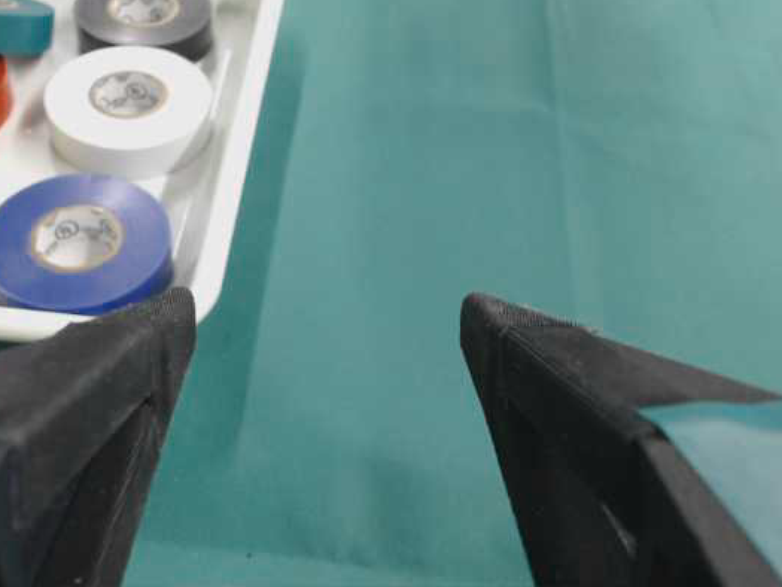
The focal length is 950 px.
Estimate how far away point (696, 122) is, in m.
0.49
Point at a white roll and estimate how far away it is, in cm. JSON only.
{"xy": [130, 106], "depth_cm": 44.7}
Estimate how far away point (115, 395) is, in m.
0.12
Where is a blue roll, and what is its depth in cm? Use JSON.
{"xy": [81, 242], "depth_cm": 38.7}
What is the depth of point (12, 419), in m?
0.10
